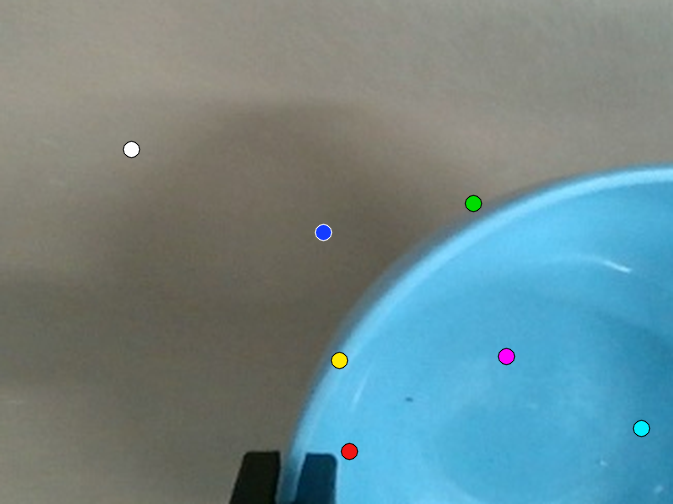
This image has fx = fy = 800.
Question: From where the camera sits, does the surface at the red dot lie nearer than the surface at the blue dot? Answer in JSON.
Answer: {"answer": true}

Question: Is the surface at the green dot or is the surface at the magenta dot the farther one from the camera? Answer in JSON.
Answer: {"answer": "surface at the green dot"}

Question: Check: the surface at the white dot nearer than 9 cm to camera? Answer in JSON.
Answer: {"answer": false}

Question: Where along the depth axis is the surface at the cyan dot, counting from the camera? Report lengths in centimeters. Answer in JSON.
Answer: {"answer_cm": 18.8}

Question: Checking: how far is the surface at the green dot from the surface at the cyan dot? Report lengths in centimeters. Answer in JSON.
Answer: {"answer_cm": 8.0}

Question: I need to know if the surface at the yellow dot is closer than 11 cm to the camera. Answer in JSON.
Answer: {"answer": false}

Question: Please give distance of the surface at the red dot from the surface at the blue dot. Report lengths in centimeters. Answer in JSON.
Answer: {"answer_cm": 7.5}

